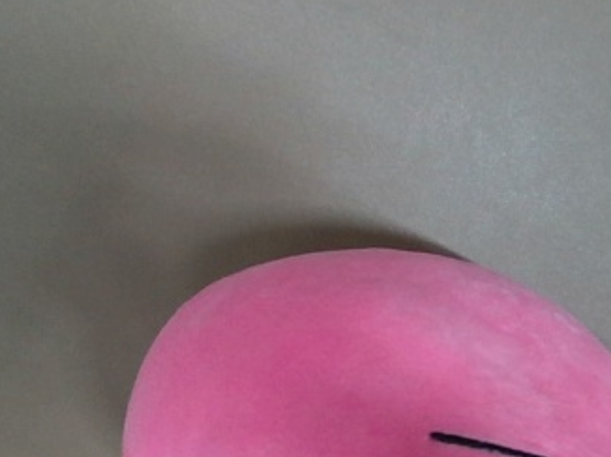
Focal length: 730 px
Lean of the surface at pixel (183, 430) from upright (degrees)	45
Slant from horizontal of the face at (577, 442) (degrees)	59
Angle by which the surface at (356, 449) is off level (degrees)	42
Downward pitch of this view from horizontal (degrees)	81
